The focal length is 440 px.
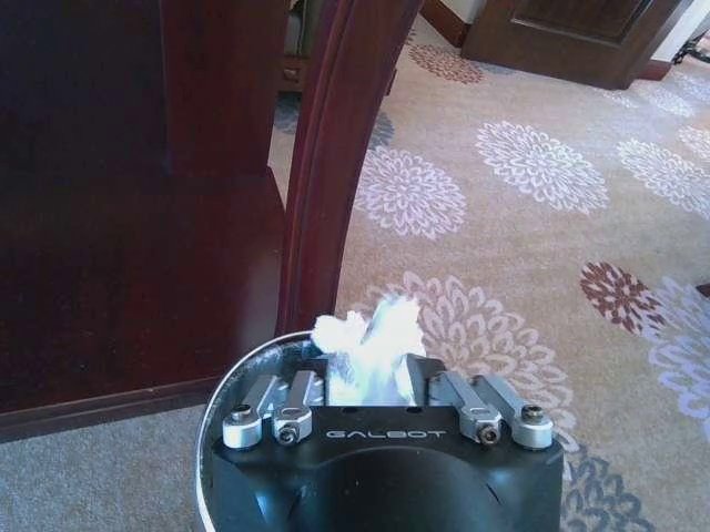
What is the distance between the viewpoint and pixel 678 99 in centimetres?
214.6

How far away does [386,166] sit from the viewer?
108.9 centimetres

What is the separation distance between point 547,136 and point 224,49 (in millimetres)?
1177

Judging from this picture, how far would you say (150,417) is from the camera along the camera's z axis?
564 millimetres

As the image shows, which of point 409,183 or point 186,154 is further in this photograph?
point 409,183

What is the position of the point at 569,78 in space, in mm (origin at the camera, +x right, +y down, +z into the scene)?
(949, -826, 1875)

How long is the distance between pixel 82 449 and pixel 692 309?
1.251m

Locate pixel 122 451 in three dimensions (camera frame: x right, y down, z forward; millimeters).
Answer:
(-282, 227, 530)

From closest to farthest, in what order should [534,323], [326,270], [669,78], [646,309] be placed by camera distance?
[326,270] < [534,323] < [646,309] < [669,78]

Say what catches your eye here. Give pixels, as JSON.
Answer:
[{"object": "crumpled white paper scrap", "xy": [366, 347]}]

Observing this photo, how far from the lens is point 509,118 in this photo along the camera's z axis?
1.471 meters

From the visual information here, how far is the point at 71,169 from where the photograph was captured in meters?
0.701

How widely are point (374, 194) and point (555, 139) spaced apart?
0.822 m

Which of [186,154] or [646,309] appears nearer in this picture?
[186,154]

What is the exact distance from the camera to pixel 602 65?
74.06 inches

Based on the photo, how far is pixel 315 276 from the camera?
0.474 meters

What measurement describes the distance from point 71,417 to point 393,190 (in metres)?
0.767

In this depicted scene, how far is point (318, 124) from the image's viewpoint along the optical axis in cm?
37.4
